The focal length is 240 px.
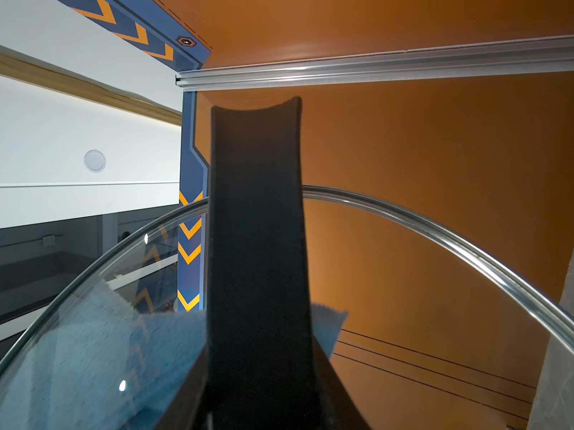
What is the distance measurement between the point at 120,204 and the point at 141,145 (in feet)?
1.51

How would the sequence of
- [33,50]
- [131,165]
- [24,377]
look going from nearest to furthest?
[24,377] < [33,50] < [131,165]

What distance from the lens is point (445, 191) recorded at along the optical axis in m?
0.58

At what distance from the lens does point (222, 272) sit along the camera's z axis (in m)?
0.08

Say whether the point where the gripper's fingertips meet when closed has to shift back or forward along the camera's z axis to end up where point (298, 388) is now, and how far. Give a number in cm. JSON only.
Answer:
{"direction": "back", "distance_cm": 2.6}

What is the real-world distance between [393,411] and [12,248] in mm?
2717

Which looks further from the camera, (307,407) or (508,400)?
(508,400)

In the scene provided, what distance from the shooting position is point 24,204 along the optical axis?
114.8 centimetres

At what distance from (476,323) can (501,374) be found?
4.58 inches

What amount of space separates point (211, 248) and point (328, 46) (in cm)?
58.8

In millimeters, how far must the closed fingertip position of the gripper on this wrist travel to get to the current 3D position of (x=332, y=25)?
531

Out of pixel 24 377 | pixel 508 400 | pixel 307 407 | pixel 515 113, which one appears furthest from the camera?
pixel 508 400

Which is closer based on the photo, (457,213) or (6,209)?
(457,213)

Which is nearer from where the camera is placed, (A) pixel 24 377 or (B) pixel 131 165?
(A) pixel 24 377

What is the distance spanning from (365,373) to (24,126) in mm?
1802

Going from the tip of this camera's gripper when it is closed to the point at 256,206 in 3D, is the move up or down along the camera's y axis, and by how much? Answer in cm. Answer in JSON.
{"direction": "up", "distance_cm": 5.2}

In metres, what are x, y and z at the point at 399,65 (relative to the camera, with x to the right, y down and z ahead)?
(0.243, -0.308, 0.556)

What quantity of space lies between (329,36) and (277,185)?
527 millimetres

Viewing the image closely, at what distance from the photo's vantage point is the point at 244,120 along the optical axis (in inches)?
3.78

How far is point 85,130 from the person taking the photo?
136.5 cm

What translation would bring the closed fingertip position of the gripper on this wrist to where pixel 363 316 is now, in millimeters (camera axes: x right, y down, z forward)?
(208, 202, 573)

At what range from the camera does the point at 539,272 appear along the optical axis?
1.814ft

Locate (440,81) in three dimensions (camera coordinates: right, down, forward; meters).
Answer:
(0.328, -0.270, 0.557)

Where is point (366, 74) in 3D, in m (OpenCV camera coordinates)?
(0.181, -0.308, 0.582)

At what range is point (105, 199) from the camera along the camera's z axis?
1.58 metres

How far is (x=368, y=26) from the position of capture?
0.46 m

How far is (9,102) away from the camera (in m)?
1.02
